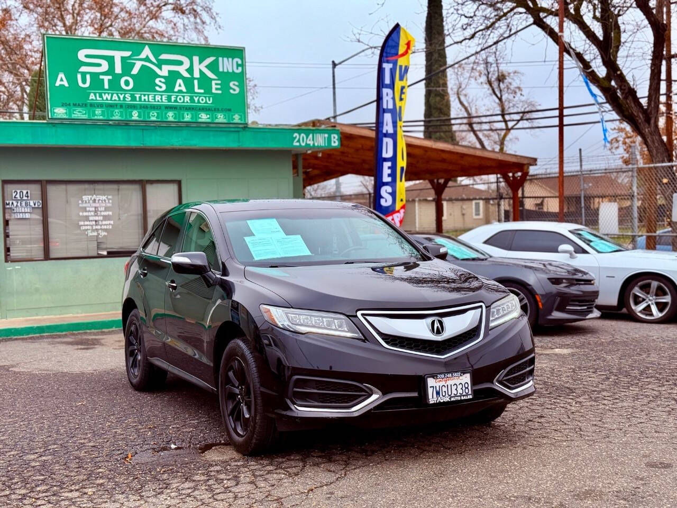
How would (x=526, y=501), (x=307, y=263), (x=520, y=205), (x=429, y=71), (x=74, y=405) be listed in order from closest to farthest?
(x=526, y=501)
(x=307, y=263)
(x=74, y=405)
(x=520, y=205)
(x=429, y=71)

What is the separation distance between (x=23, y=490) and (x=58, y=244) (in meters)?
8.56

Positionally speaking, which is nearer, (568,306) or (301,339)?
(301,339)

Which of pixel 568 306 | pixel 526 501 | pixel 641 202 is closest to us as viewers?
pixel 526 501

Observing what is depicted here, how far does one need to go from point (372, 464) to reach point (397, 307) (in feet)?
3.17

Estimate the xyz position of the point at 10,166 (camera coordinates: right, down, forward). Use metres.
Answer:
(-5.06, -1.35, 11.86)

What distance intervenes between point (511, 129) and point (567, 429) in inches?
1634

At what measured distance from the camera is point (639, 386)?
258 inches

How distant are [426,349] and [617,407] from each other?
2234 millimetres

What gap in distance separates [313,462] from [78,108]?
8.90 metres

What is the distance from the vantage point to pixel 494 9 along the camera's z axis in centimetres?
1870

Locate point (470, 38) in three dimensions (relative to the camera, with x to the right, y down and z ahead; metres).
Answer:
(3.30, -5.39, 19.23)

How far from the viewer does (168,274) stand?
6145 millimetres

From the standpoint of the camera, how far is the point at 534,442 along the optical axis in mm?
4957

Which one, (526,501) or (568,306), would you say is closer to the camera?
(526,501)

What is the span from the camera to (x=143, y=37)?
118ft

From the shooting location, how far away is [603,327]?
10.3 meters

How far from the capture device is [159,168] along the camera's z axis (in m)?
12.9

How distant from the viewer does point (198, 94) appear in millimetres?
12805

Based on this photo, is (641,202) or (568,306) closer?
(568,306)

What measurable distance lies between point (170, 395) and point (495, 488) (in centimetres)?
352

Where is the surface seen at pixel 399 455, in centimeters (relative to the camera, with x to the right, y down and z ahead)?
(37, 124, 473)

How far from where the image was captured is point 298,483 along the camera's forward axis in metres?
4.29
